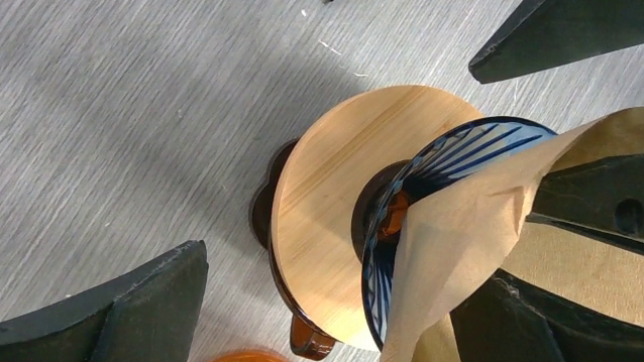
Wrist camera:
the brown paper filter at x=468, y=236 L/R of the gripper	Right.
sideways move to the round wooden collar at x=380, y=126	Right 0.023 m.
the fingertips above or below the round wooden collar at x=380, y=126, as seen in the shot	Below.
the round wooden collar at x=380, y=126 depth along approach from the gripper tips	0.059 m.
